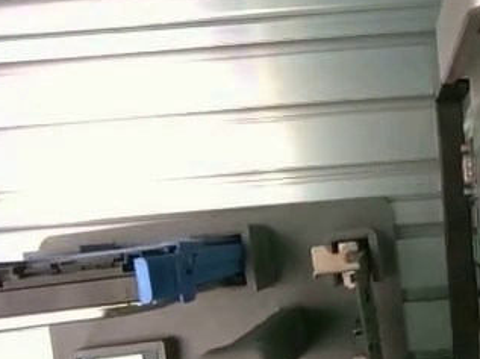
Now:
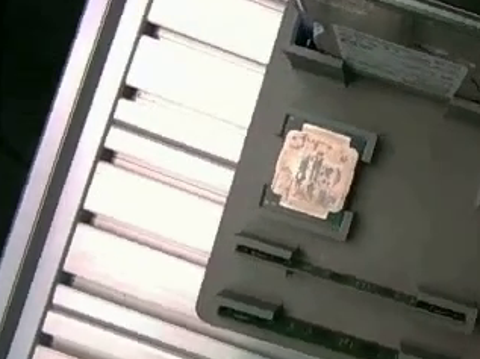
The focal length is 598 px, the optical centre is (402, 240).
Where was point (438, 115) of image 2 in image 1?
[213, 295]
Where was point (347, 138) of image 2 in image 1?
[138, 356]
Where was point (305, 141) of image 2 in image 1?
out of view
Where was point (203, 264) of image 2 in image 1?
out of view
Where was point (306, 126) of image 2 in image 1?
out of view
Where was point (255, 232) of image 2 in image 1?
out of view
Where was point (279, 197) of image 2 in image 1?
out of view
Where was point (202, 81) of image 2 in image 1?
out of view
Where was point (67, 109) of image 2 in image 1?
out of view
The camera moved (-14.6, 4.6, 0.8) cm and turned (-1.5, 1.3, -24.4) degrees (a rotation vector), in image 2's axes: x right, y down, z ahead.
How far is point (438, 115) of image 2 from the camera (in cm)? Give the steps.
In image 1: (213, 295)
Lens distortion: small
Without the rotation = (213, 295) rotated by (1.5, -1.3, 24.4) degrees = (196, 194)
Shift in x = 196 − 438 = -242 px
Pixels from centre = 196 − 402 = -206 px
Depth = (focal length × move right − pixels from centre × move ahead) ÷ shift = (598 × (-14.6) − (-206) × 0.8) ÷ (-242) = (-8730.8 − (-164.8)) ÷ (-242) = -8566 ÷ (-242) = 35.4 cm
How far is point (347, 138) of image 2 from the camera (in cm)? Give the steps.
In image 1: (138, 356)
Lens distortion: small
Without the rotation = (138, 356) rotated by (1.5, -1.3, 24.4) degrees = (101, 218)
Shift in x = 101 − 347 = -246 px
Pixels from centre = 101 − 402 = -301 px
Depth = (focal length × move right − pixels from centre × move ahead) ÷ shift = (598 × (-14.6) − (-301) × 0.8) ÷ (-246) = (-8730.8 − (-240.8)) ÷ (-246) = -8490 ÷ (-246) = 34.5 cm
